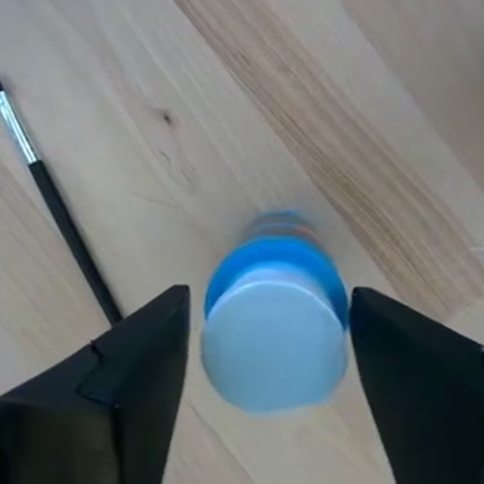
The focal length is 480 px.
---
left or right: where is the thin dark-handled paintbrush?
Left.
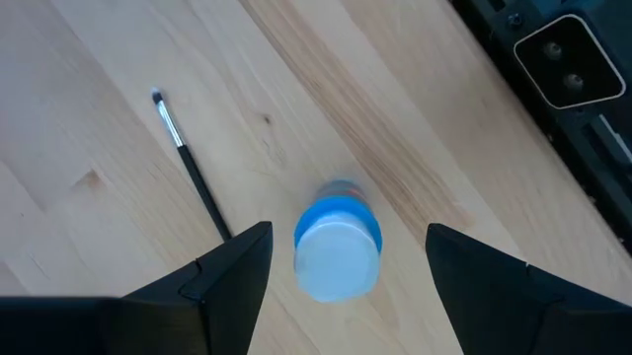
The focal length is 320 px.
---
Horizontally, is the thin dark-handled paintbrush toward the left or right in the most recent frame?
Left.
